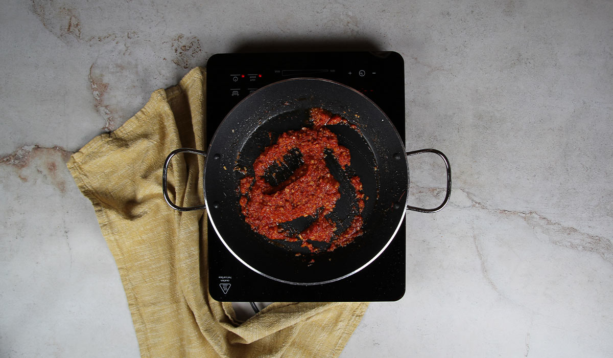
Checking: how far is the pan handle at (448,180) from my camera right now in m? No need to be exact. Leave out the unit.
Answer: 0.60
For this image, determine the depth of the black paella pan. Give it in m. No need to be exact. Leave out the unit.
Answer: 0.64
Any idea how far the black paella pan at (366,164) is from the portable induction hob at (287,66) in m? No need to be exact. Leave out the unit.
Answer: 0.18
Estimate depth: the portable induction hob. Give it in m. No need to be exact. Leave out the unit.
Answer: 0.64
